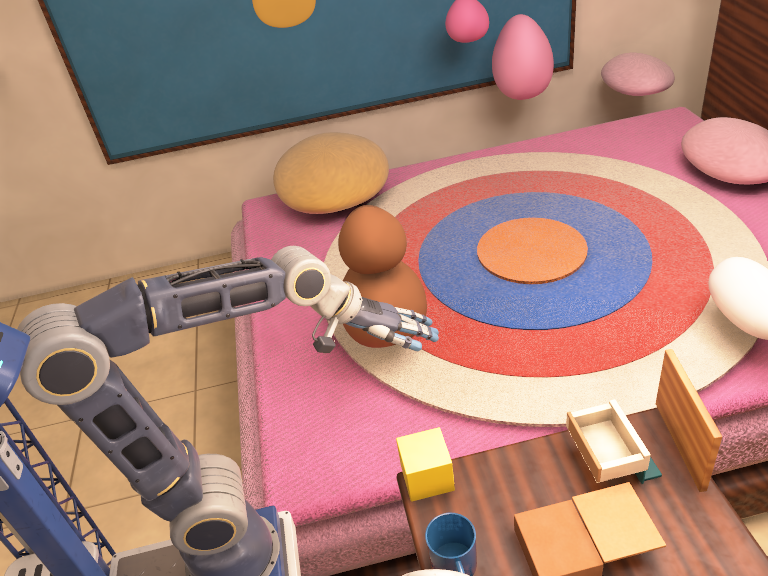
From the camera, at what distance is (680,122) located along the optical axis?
114.97 inches

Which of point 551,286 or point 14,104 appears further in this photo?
point 14,104

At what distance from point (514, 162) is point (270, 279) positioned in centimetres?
205.4

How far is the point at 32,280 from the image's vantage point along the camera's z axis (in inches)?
133.01

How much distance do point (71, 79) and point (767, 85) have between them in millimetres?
2823

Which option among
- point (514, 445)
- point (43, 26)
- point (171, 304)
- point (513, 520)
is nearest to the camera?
point (171, 304)

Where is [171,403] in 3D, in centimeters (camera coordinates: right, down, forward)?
(-84.6, 46.0, 271.6)

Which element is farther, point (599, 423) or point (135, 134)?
point (135, 134)

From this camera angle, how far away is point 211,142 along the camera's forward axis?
3108 mm

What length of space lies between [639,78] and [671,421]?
2.056 meters

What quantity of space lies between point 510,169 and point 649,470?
1.662m

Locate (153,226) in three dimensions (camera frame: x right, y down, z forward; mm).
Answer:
(-1127, -301, 3335)

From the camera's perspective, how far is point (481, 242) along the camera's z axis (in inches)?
91.81

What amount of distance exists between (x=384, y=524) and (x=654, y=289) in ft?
3.505

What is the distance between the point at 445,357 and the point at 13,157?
2.220 m

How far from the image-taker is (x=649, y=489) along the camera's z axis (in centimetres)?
128.7

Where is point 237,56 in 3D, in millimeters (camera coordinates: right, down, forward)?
(-624, -986, 2906)

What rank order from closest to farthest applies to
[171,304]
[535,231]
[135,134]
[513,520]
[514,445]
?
[171,304] → [513,520] → [514,445] → [535,231] → [135,134]

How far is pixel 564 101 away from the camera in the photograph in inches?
133.06

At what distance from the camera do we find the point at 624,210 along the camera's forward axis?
2.412 metres

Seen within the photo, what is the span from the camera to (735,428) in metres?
1.813

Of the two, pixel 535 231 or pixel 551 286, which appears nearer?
pixel 551 286

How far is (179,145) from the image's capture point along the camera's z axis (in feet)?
10.144
